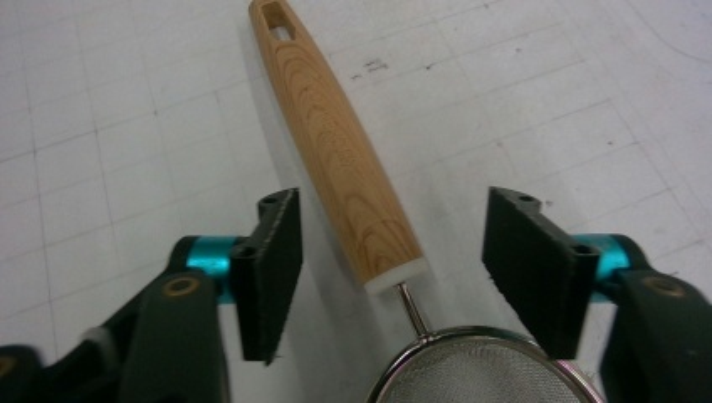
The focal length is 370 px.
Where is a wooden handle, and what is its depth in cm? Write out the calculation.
Location: (356, 195)
Edges: (301, 153), (360, 126)
Size in pixels = sqrt((360 - 301)**2 + (153 - 126)**2) = 65 px
Real size ~ 2.1 cm
Distance = focal length * real size / size in pixels = 370 * 2.1 / 65 = 12.0 cm
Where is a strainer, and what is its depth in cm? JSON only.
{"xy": [450, 370], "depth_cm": 9.2}
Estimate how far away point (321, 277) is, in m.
0.121
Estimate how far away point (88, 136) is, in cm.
13.9
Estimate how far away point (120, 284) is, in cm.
12.2
